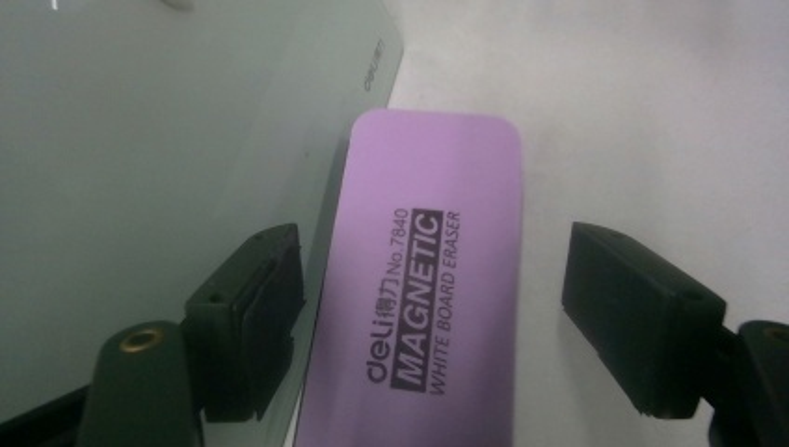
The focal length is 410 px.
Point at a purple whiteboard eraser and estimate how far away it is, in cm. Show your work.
Position in the image: (410, 386)
Edges: (325, 277), (515, 285)
Size in pixels = √((515 - 325)² + (285 - 277)²) = 190 px
Physical size ≈ 4.9 cm
Distance = focal length × physical size / size in pixels = 410 × 4.9 / 190 = 10.6 cm
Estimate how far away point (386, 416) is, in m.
0.095
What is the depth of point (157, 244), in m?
0.080
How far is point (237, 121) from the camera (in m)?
0.095
